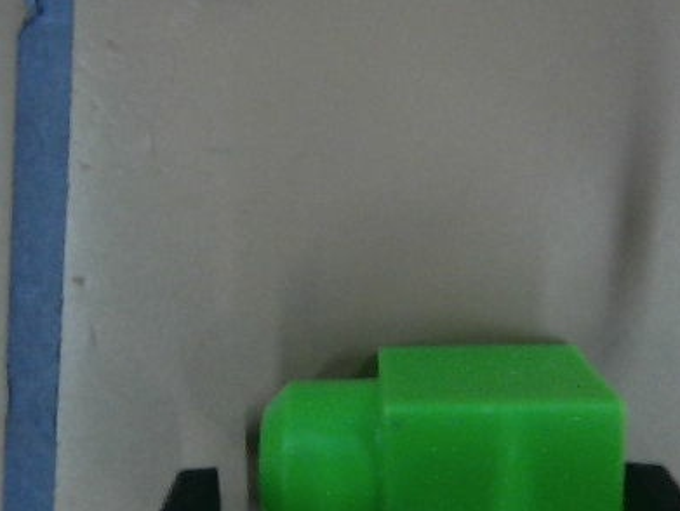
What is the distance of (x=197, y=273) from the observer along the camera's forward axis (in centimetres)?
15.5

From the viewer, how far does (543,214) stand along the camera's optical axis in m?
0.15

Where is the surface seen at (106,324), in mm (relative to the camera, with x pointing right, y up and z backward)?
(-45, -13, -157)

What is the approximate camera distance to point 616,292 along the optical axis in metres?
0.15

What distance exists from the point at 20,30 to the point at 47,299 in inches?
1.99

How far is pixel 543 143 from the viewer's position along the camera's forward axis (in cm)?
14.9

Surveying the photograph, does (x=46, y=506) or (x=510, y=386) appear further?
(x=46, y=506)

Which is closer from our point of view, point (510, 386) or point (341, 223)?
point (510, 386)

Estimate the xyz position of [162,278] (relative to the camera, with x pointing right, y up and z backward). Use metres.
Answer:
(-0.034, -0.004, -0.155)

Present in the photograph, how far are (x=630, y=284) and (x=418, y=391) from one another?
0.168ft

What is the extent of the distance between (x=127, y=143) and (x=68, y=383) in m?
0.05

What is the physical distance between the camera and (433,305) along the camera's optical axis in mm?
155

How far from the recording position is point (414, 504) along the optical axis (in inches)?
5.02

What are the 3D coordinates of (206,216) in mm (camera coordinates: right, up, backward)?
(-25, 7, -153)

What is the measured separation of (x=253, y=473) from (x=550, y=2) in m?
0.11

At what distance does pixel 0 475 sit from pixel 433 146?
0.11 metres

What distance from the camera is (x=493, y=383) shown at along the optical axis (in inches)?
5.30

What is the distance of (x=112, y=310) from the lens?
15.7 centimetres

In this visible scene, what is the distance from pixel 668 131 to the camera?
148mm

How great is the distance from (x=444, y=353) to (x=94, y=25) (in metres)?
0.09

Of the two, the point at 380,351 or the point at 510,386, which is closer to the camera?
the point at 510,386
